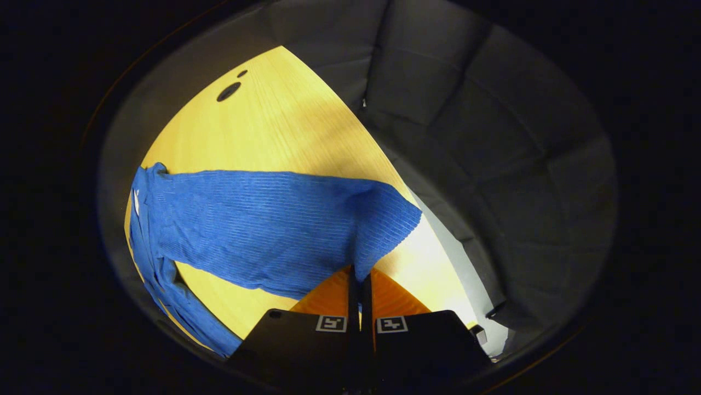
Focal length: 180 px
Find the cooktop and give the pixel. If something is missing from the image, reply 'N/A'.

N/A

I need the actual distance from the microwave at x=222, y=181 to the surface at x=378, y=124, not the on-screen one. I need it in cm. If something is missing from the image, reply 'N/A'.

N/A

Can you see the yellow wooden table? (Y/N)

Y

